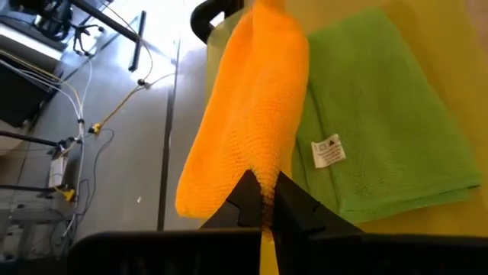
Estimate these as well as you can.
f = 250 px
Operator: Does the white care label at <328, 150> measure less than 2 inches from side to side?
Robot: yes
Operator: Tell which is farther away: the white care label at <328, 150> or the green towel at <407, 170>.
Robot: the white care label
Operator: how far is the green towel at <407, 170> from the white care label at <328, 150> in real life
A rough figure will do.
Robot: 5 centimetres
